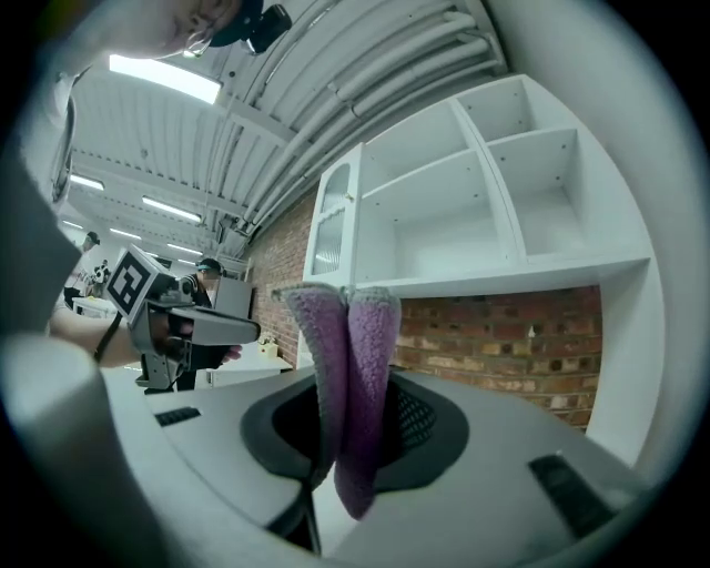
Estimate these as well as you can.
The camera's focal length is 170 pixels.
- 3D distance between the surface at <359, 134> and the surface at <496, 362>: 1.658 m
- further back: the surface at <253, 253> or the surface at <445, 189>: the surface at <253, 253>
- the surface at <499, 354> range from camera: 0.425 m
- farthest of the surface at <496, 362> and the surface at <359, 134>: the surface at <359, 134>
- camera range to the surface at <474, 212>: 0.498 m
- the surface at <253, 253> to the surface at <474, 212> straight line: 3.394 m
